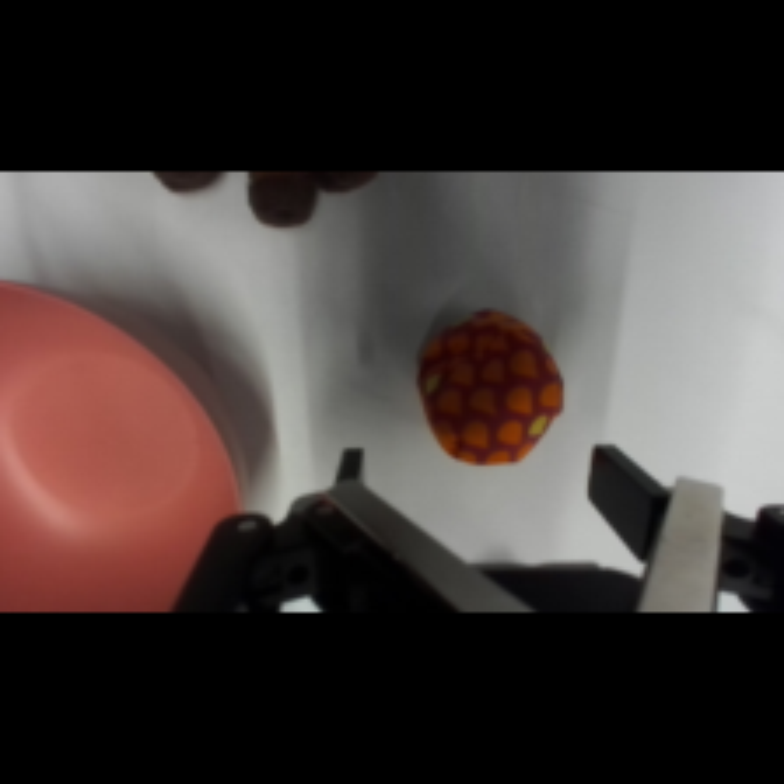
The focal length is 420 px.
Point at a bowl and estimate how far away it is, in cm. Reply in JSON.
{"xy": [96, 474], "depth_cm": 22.2}
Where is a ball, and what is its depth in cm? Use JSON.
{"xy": [491, 386], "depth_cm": 16.4}
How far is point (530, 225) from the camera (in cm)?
19.3
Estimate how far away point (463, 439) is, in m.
0.168
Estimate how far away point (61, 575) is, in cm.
21.7
